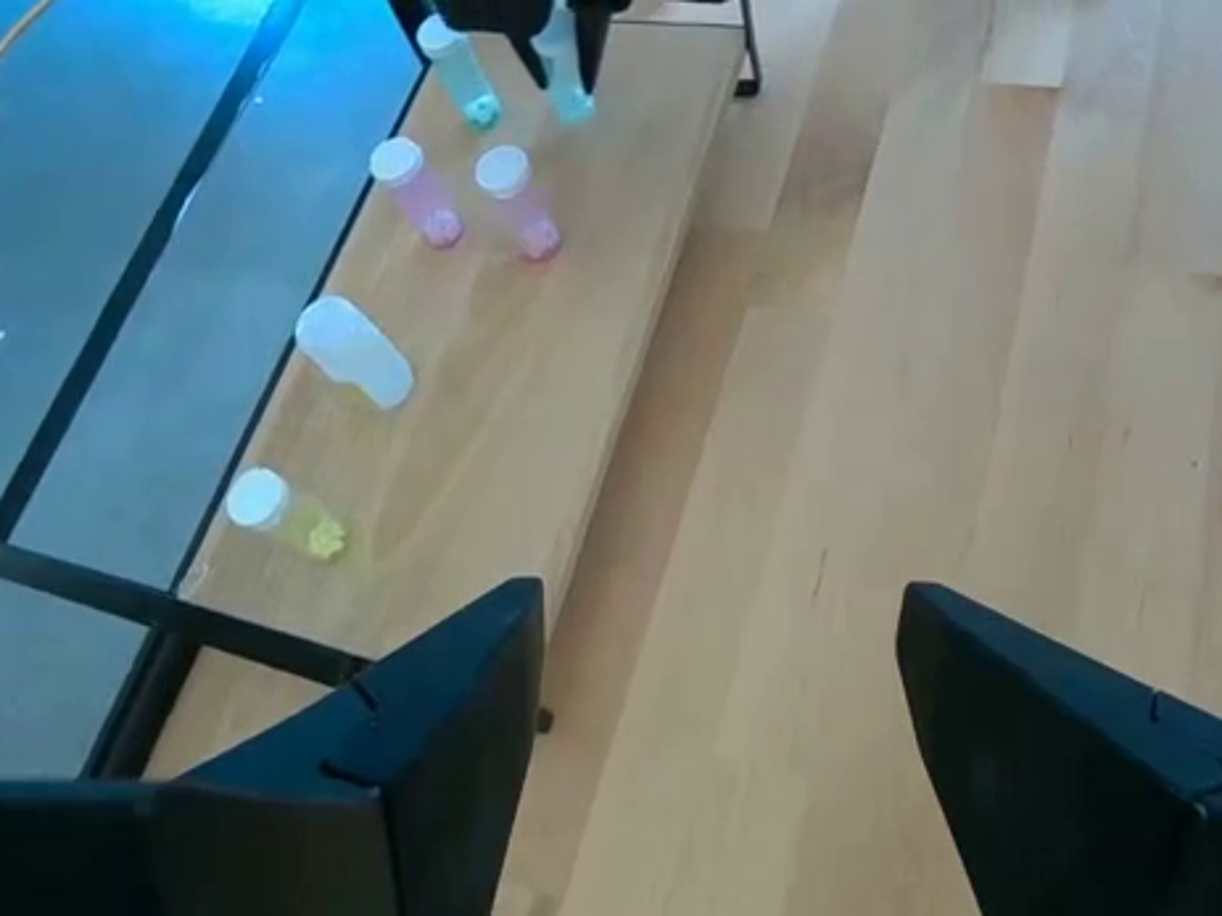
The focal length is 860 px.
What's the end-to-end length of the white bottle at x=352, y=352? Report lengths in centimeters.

Roughly 6.7 cm at its longest.

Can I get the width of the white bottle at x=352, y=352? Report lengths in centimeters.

The white bottle at x=352, y=352: about 3.3 cm.

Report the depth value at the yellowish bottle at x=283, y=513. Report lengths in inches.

14.8 in from the camera.

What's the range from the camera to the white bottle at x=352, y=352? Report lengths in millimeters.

Approximately 403 mm.

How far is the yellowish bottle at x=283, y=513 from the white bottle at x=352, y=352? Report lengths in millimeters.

Roughly 83 mm in a straight line.

